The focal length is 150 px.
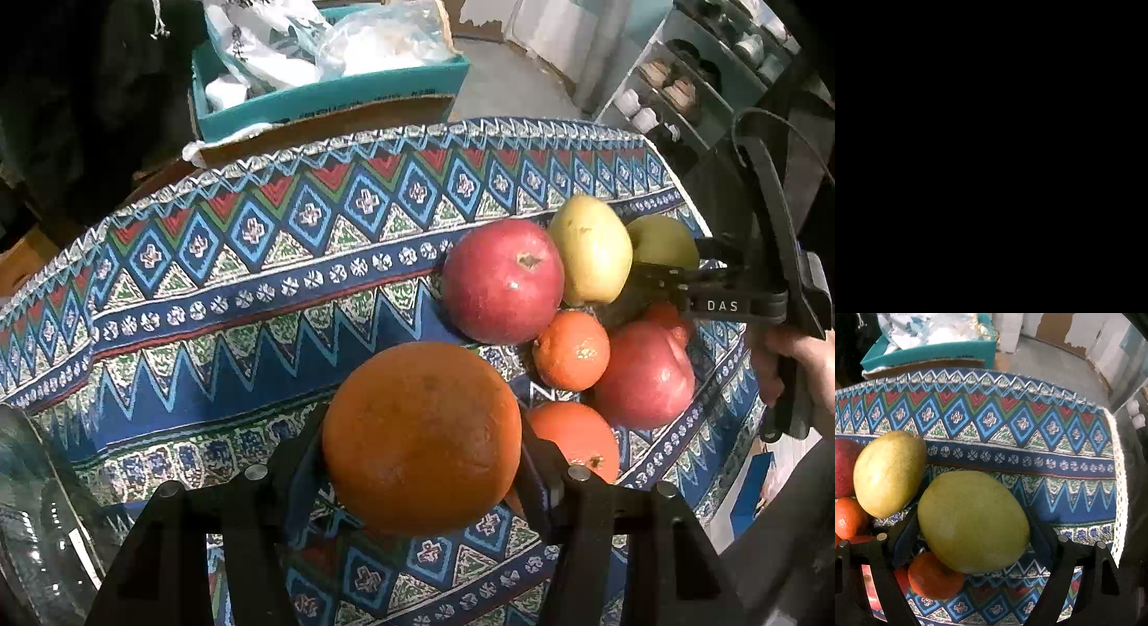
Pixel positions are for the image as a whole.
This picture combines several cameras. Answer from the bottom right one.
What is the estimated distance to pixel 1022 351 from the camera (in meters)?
0.81

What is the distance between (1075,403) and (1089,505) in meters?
0.12

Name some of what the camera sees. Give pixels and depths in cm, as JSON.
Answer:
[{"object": "tangerine", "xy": [932, 577], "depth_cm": 7.9}, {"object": "green mango", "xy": [972, 521], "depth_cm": 7.6}]

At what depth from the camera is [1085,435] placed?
0.514ft

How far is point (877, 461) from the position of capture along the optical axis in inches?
3.20

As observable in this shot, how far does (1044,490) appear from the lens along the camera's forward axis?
145 mm

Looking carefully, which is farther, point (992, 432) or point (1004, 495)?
point (992, 432)

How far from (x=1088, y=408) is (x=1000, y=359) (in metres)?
0.84

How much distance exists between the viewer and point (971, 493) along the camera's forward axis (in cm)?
8.4

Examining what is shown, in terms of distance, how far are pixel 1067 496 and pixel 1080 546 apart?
0.08 m

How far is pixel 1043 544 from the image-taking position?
0.07m

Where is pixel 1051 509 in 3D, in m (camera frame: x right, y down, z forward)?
(0.062, 0.041, 0.140)

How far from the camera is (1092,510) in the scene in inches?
5.30

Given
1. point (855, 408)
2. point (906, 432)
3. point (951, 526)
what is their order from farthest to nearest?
1. point (855, 408)
2. point (906, 432)
3. point (951, 526)

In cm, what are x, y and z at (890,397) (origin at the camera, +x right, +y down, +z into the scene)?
(-12.3, -9.2, 13.7)

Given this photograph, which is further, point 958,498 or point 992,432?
point 992,432

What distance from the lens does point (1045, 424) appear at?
6.19 inches

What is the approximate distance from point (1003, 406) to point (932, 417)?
0.08 metres
